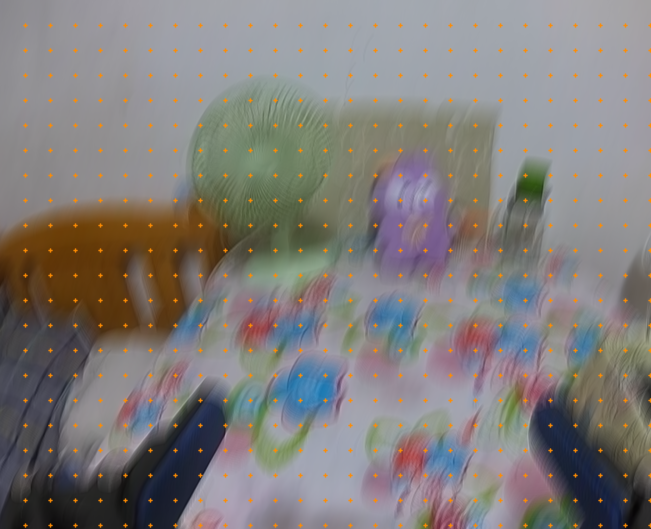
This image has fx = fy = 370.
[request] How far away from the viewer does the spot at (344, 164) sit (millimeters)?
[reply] 737 mm
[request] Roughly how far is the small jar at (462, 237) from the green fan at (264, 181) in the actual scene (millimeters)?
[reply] 400 mm
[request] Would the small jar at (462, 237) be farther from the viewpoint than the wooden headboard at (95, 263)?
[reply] Nope
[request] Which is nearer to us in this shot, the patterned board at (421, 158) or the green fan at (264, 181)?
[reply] The green fan
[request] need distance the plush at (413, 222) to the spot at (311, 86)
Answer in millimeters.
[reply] 341 mm
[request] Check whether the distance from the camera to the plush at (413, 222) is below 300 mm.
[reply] Nope
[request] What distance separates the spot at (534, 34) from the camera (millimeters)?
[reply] 571 mm
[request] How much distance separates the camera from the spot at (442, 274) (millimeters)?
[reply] 634 mm
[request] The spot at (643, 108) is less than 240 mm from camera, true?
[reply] Nope
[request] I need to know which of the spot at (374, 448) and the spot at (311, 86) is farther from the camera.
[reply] The spot at (311, 86)
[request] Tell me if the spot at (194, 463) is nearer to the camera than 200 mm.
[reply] Yep
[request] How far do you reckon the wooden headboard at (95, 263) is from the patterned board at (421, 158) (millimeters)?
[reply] 835 mm
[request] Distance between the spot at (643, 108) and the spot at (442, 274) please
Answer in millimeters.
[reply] 688 mm
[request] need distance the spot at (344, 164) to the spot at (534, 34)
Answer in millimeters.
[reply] 508 mm
